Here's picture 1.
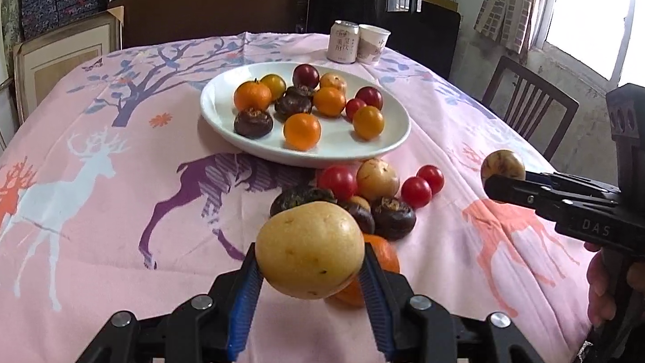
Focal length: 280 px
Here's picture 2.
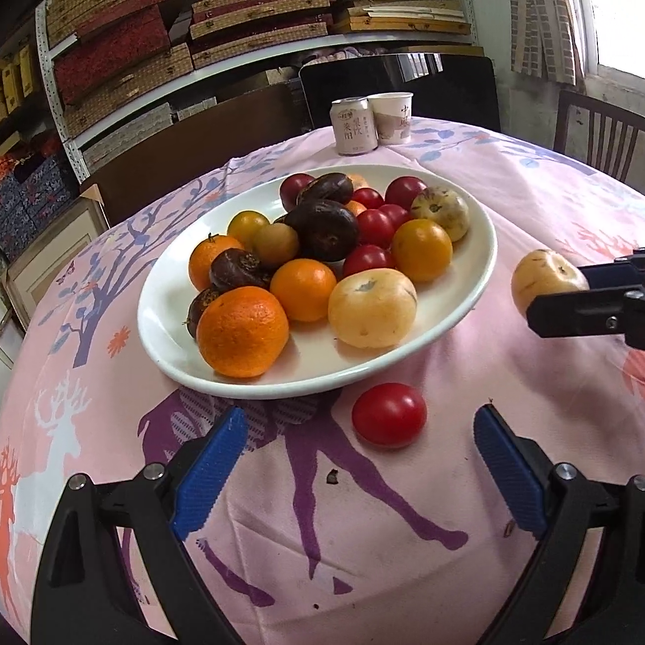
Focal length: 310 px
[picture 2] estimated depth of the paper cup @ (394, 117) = 387 mm
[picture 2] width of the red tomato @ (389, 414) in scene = 31 mm
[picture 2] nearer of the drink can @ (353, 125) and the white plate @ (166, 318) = the white plate
